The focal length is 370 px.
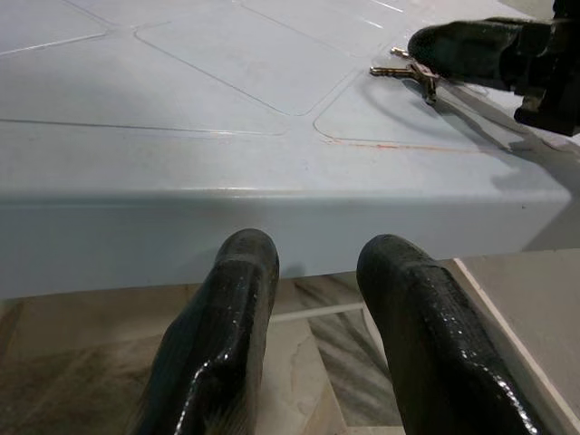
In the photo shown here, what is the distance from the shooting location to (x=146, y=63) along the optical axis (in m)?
0.17

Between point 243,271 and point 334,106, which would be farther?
point 334,106

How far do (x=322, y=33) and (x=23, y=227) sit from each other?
24.2 cm

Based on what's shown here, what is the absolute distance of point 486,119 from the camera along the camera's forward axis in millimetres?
212

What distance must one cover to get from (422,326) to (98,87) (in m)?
0.15

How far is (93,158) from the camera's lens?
0.376ft

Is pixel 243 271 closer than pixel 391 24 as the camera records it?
Yes

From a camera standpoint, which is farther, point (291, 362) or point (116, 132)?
point (291, 362)

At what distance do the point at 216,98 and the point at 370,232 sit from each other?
0.09 m

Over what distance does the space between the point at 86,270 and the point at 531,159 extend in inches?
8.12

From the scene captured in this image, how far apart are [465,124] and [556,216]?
0.213 ft

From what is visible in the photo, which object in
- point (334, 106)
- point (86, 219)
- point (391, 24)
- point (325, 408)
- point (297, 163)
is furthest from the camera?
point (325, 408)

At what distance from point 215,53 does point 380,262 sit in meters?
0.16

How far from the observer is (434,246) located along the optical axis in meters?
0.16

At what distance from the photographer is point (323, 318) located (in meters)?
0.97

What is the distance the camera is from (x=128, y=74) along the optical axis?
0.16 m

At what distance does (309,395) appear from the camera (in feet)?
2.78

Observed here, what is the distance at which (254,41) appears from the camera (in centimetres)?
22.8

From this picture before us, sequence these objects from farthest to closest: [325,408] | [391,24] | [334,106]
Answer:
[325,408] > [391,24] > [334,106]

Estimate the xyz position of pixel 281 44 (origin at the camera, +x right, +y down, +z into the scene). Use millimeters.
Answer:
(-7, -111, 234)

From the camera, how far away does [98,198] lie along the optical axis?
0.10m

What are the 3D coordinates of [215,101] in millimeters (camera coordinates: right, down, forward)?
(-34, -51, 159)

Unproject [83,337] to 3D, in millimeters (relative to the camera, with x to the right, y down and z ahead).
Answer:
(-489, 280, 857)
